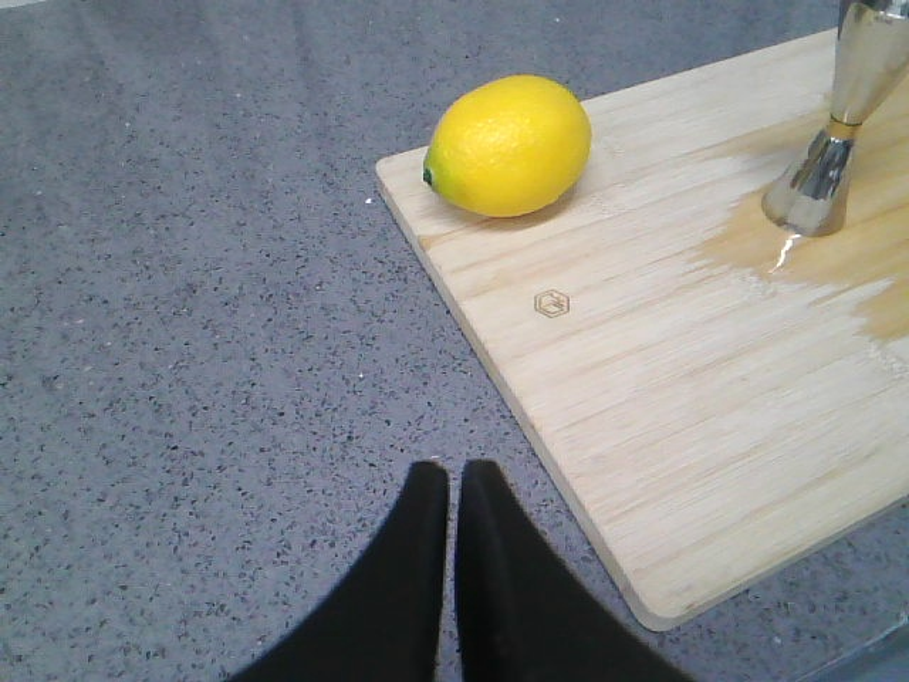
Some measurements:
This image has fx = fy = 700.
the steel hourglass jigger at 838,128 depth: 0.328 metres
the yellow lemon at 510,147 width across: 0.073 metres
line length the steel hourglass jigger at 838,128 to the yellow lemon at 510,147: 0.153 metres
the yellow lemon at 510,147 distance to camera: 0.318 metres
